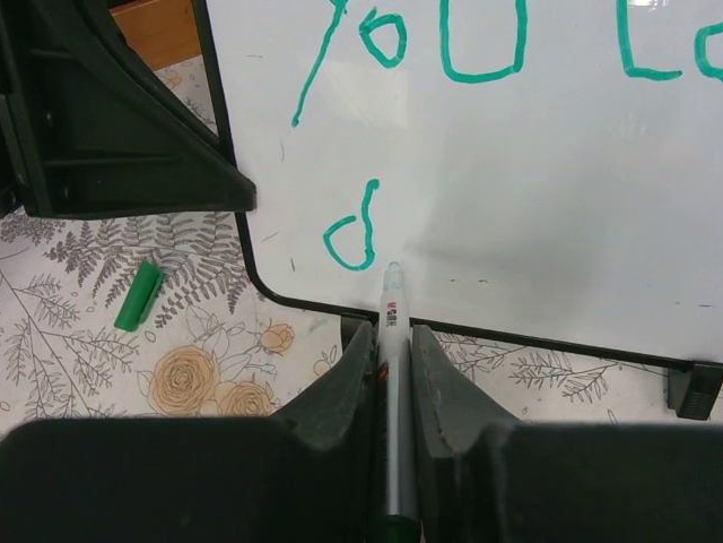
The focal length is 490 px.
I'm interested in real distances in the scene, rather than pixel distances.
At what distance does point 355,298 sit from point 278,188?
0.065 meters

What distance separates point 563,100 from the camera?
0.552 ft

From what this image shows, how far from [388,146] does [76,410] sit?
0.751 ft

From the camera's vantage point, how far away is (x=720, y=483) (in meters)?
0.028

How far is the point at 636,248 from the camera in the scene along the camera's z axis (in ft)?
0.614

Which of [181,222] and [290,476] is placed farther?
[181,222]

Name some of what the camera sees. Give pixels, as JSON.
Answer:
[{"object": "white marker", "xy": [392, 322]}]

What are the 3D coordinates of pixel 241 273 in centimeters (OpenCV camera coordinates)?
(-7.1, 0.1, 29.8)

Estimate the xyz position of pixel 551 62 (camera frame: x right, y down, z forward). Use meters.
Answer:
(0.065, -0.072, 0.163)

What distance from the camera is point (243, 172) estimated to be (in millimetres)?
227

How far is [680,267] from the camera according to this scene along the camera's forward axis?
0.608 ft

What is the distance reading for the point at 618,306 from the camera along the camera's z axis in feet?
0.665

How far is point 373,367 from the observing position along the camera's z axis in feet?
0.348

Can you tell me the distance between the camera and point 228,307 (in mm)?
290

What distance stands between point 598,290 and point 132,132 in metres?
0.203

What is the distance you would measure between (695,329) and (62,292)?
0.348 m

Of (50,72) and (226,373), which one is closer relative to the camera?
(50,72)

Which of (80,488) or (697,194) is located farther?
(697,194)
